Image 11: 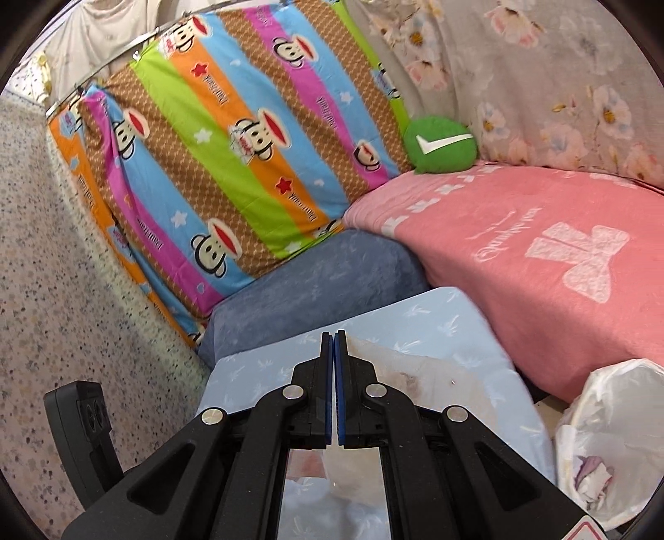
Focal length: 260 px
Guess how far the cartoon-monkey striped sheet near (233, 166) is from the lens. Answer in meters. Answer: 0.82 m
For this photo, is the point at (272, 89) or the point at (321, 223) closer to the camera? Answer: The point at (272, 89)
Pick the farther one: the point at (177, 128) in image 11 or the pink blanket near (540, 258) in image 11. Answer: The point at (177, 128) in image 11
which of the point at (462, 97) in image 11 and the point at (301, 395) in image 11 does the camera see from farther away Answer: The point at (462, 97) in image 11
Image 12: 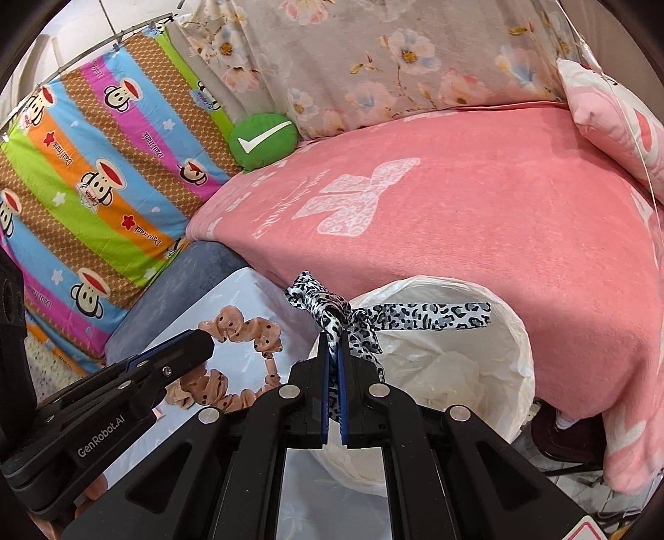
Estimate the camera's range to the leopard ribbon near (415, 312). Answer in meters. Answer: 0.13 m
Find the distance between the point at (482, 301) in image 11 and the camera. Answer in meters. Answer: 0.52 m
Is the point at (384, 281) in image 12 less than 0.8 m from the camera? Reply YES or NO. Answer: YES
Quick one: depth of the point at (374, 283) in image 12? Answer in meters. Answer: 0.38 m
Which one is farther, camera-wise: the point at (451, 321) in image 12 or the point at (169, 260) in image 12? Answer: The point at (169, 260) in image 12
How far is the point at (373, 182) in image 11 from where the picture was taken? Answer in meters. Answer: 1.10 m
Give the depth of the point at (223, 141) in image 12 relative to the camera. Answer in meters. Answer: 1.09 m
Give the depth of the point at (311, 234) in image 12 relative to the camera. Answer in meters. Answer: 0.46 m
